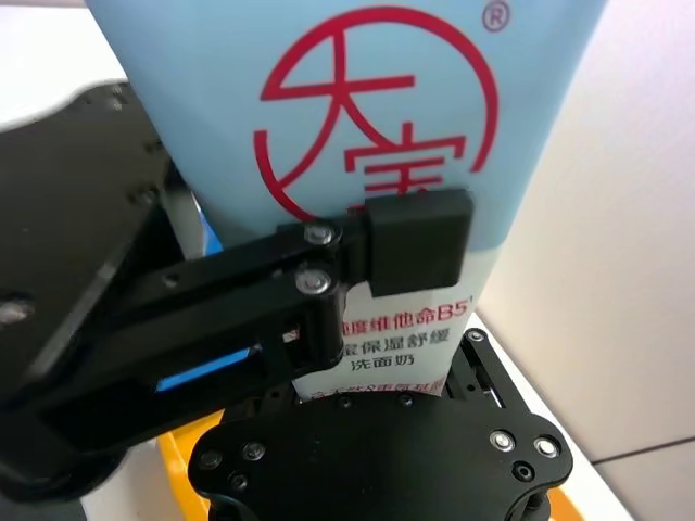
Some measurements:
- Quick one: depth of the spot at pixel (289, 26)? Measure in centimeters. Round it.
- 6 cm.
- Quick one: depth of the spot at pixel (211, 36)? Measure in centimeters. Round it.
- 6 cm.
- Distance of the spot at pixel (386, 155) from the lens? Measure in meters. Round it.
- 0.08 m.
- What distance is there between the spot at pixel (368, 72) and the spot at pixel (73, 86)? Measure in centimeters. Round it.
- 66 cm.
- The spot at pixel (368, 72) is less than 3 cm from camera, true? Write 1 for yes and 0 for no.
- 0
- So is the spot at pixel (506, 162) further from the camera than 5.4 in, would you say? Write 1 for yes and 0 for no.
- 0
